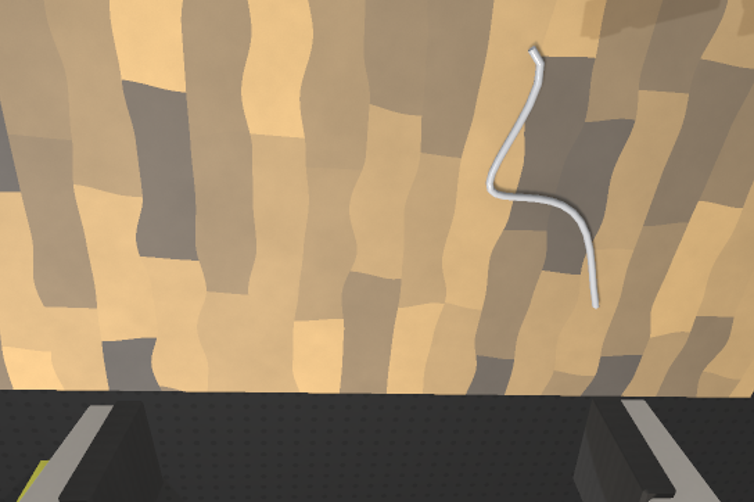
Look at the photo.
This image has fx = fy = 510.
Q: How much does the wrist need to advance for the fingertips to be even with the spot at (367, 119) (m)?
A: ~0.301 meters
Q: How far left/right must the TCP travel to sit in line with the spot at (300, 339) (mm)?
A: Left: 62 millimeters
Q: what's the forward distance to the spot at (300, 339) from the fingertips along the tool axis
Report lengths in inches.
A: ~11.8 inches
